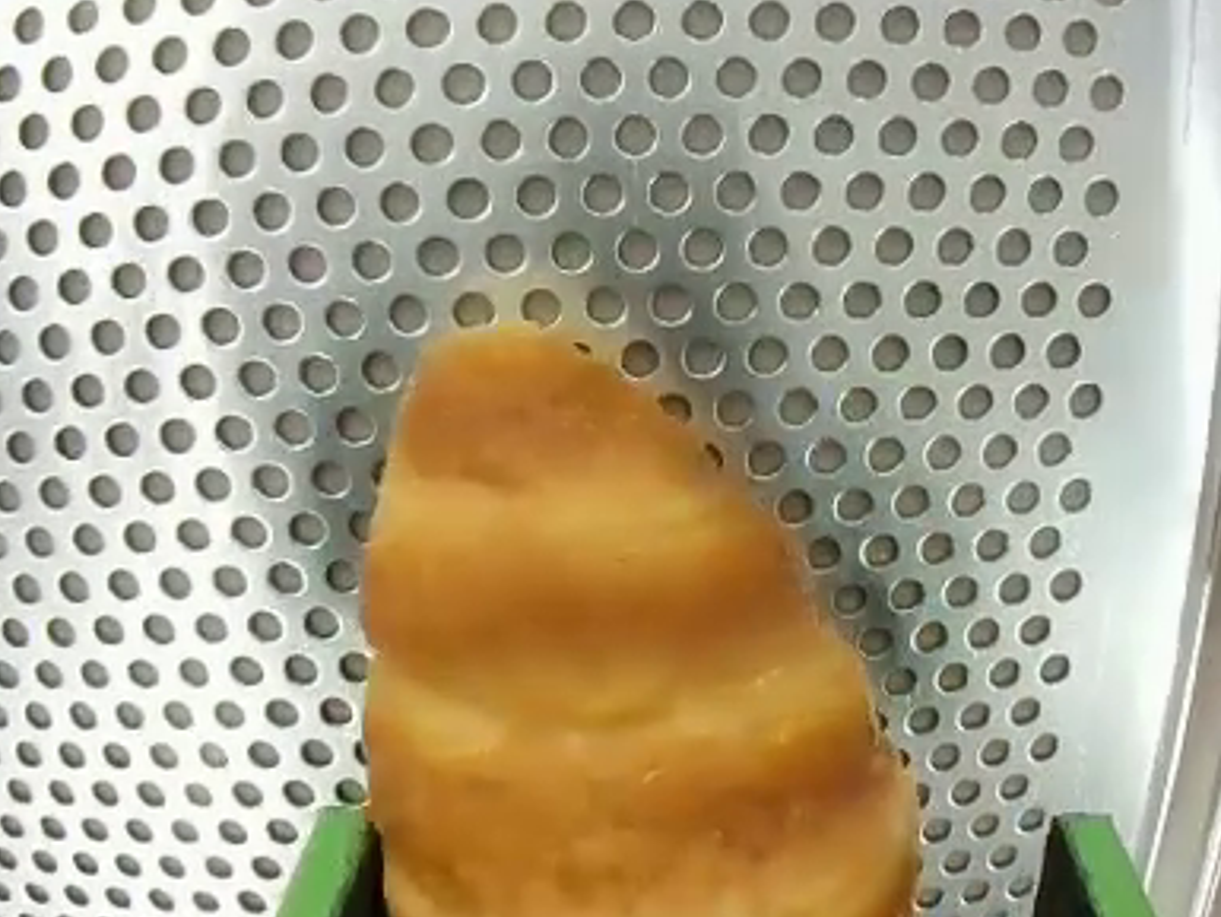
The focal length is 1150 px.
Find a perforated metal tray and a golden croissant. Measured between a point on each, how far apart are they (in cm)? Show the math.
Perforated metal tray: pixel (1124, 204), depth ≈ 14.2 cm
Golden croissant: pixel (632, 744), depth ≈ 11.4 cm
Gap across the image ≈ 8.9 cm
Depth gap = 14.2 − 11.4 = 2.8 cm
Total distance = √(gap across the image² + depth gap²) = √(8.9² + 2.8²) = 9.3 cm
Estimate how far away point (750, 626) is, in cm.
11.9
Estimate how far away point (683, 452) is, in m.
0.12
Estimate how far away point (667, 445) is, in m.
0.12
